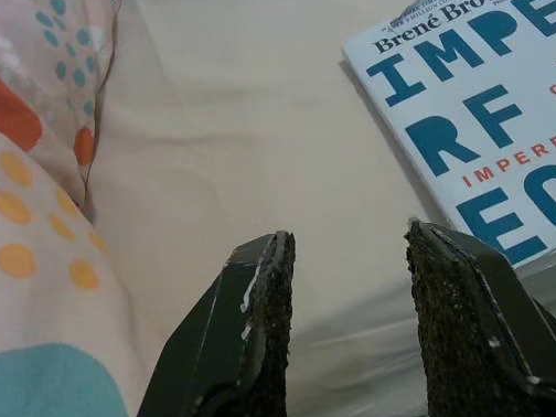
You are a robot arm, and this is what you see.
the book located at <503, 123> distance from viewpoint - 241 millimeters
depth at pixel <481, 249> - 78 millimeters
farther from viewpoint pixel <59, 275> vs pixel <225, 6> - Pixel <225, 6>
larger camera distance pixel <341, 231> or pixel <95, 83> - Pixel <95, 83>
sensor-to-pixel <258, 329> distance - 69 millimeters
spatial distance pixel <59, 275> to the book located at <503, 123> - 234 millimeters
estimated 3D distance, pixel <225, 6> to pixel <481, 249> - 397 millimeters
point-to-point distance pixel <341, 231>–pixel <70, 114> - 212 millimeters
